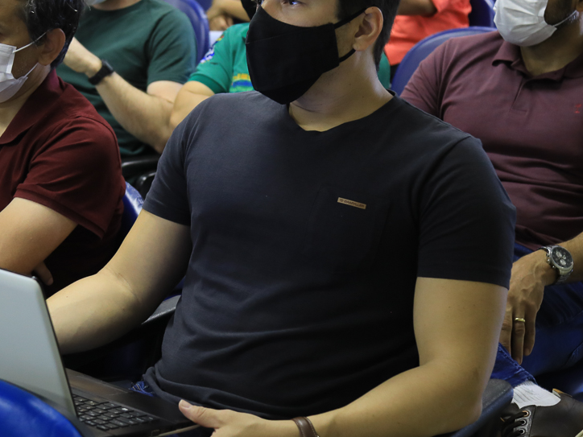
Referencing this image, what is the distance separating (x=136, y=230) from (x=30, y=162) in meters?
0.33

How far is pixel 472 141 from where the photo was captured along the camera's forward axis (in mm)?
1347

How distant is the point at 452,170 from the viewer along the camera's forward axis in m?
1.31

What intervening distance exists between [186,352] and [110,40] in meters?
1.50

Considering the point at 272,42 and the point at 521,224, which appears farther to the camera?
the point at 521,224

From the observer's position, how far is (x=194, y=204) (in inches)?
58.4

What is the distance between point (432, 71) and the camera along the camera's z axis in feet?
7.59

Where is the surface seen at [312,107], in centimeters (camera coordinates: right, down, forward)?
(3, -17, 146)

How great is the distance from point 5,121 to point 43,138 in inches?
5.6

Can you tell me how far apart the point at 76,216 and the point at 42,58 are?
362mm

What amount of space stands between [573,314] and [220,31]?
7.34 feet

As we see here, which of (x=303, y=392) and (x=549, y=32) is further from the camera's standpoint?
(x=549, y=32)

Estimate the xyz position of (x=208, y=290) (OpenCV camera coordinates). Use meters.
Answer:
(-0.12, 0.11, 1.45)

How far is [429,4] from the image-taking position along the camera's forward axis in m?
3.48

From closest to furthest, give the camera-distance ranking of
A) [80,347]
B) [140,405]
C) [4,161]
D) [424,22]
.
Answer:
[140,405]
[80,347]
[4,161]
[424,22]

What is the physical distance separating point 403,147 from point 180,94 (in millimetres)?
1216

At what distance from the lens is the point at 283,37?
142 cm

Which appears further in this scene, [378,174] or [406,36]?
[406,36]

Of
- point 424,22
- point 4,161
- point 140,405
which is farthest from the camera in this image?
point 424,22

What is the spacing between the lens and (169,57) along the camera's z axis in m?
2.68

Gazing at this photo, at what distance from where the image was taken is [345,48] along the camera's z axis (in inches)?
56.3

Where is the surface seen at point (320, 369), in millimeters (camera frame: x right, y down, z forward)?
(38, 206, 1353)

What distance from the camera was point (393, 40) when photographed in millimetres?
3670
